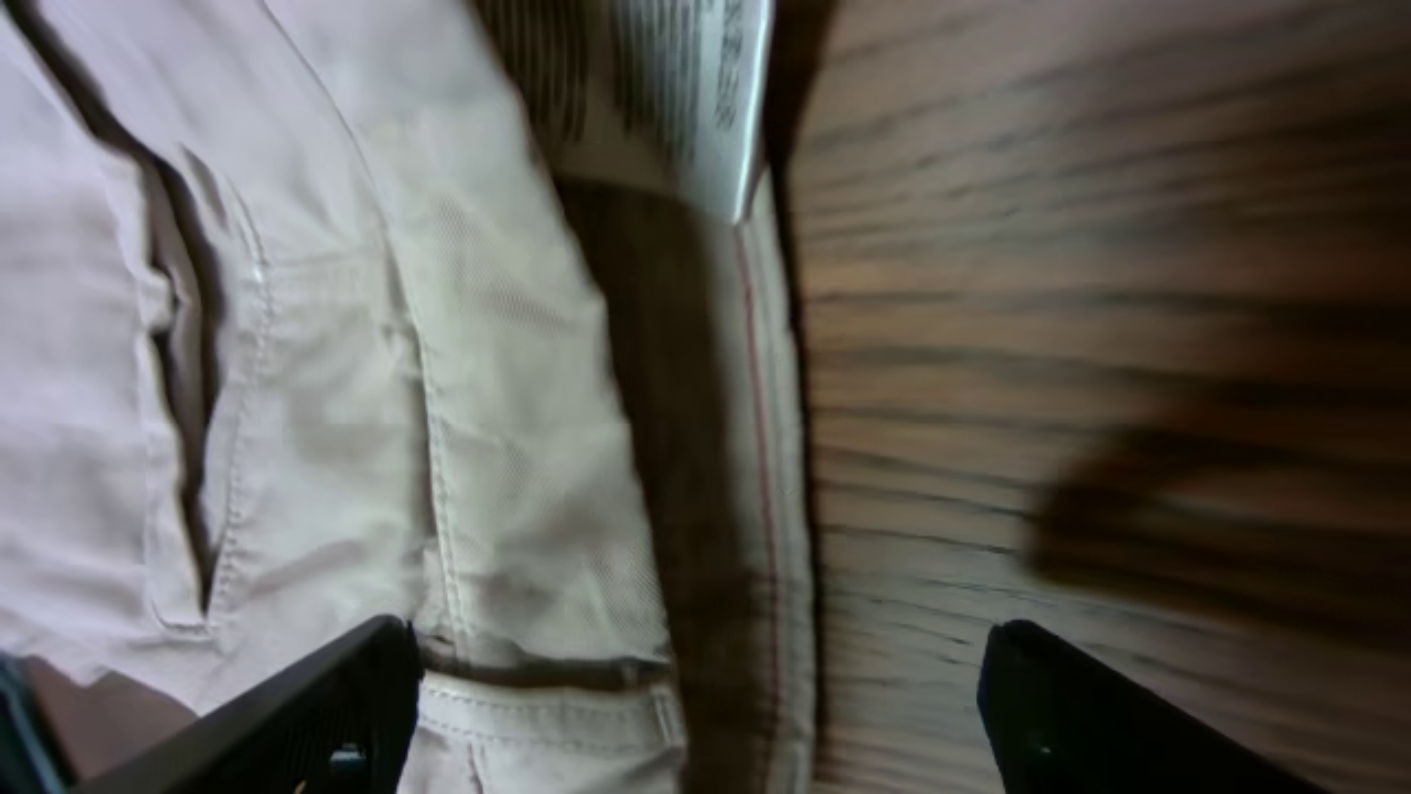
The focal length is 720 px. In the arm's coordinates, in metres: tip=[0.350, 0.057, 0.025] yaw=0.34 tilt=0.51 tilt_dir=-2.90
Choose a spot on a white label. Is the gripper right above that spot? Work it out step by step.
White label: at (662, 89)
Spot straight below the gripper: (792, 538)
Gap right in the picture: about -0.023 m
Gap up in the picture: about 0.071 m
Picture right, in the arm's axes = (cos(yaw), sin(yaw)) = (cos(0.34), sin(0.34)) = (0.943, 0.333)
Picture up, in the arm's axes = (-sin(yaw), cos(yaw)) = (-0.333, 0.943)
Move = gap right * picture right + gap up * picture up = -0.023 * (0.943, 0.333) + 0.071 * (-0.333, 0.943) = (-0.045, 0.059) m
Goal = tip + move = (0.350, 0.057) + (-0.045, 0.059) = (0.305, 0.116) m
Distance to move = sqrt((-0.045)^2 + 0.059^2) = 0.074 m
Lined up (within 0.02 m)? 0.074 >= 0.02, so no
